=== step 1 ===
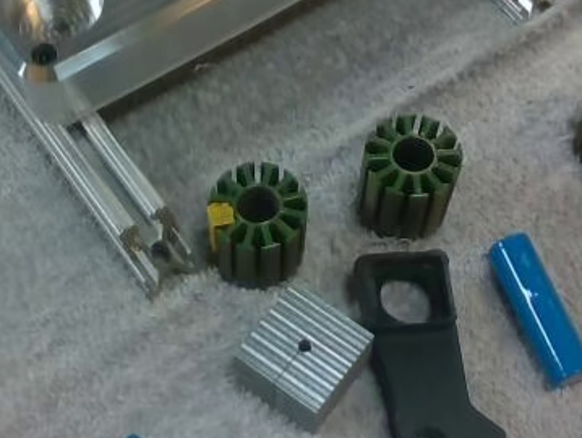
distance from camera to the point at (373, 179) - 403 mm
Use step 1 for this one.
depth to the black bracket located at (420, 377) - 387 mm
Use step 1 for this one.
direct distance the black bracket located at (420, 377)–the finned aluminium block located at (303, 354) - 49 mm
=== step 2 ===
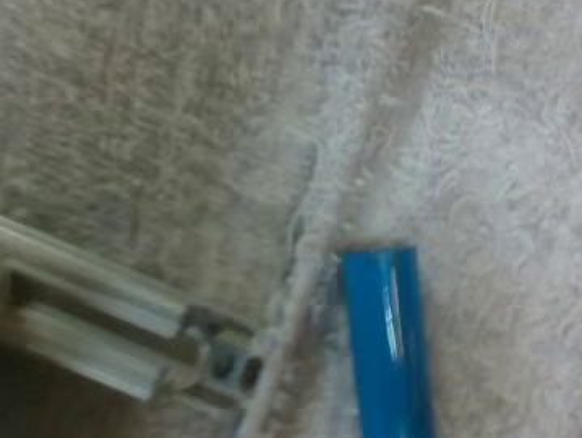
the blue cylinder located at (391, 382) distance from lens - 229 mm
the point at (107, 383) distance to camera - 225 mm
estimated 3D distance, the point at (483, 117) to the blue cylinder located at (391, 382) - 68 mm
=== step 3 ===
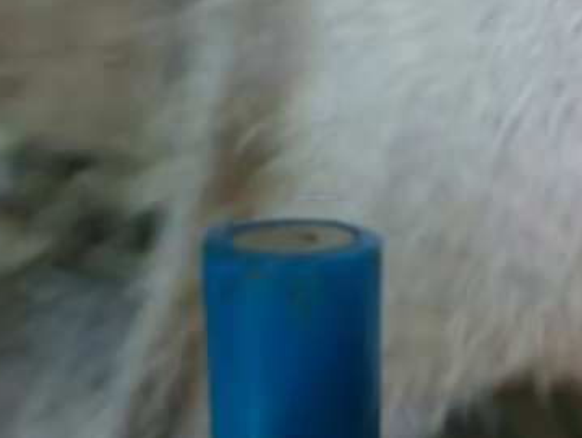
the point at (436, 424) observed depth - 167 mm
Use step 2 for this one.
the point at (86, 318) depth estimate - 227 mm
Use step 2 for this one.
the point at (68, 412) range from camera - 248 mm
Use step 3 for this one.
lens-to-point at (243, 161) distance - 148 mm
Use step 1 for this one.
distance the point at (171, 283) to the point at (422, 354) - 110 mm
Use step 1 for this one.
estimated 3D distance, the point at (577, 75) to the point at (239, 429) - 233 mm
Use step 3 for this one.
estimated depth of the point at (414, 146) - 149 mm
